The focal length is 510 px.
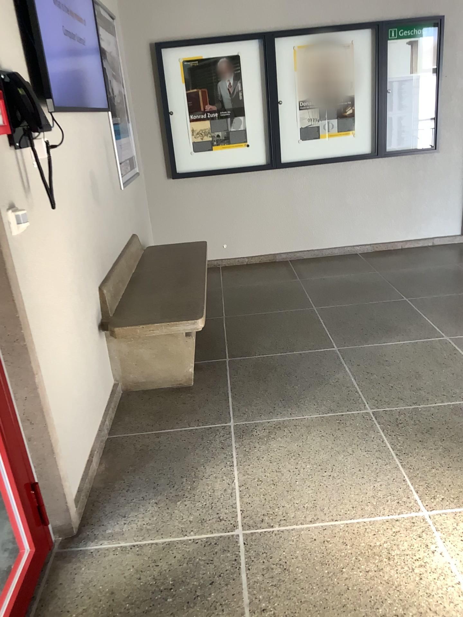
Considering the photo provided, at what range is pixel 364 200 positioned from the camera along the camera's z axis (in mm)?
4941

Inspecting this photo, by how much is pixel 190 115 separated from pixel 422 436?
344cm

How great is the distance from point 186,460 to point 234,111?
3.34 m

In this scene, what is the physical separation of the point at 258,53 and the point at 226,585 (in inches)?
163

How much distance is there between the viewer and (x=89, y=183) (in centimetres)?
281

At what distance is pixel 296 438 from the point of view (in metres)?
2.37

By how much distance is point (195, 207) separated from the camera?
487 centimetres

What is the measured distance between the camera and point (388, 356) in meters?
3.01

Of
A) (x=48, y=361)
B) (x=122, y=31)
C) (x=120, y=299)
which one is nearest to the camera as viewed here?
(x=48, y=361)

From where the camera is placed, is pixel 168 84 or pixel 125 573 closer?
pixel 125 573

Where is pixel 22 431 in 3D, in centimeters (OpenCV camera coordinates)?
(-70, 41, 171)

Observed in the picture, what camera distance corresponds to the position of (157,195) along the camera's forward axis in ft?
15.8

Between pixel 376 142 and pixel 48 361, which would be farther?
pixel 376 142

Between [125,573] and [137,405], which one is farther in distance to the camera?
[137,405]

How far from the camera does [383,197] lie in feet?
16.1

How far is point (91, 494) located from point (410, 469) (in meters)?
1.31

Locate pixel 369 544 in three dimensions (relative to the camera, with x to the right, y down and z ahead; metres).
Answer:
(0.47, 0.81, 1.76)

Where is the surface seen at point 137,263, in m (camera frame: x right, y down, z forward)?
(-0.67, -0.31, 3.63)

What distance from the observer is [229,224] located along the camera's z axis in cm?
493

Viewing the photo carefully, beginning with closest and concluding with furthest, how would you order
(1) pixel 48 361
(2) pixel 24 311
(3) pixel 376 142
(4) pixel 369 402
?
(2) pixel 24 311 < (1) pixel 48 361 < (4) pixel 369 402 < (3) pixel 376 142

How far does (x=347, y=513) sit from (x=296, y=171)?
3560mm

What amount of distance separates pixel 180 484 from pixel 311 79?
373 centimetres

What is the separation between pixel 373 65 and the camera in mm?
4480
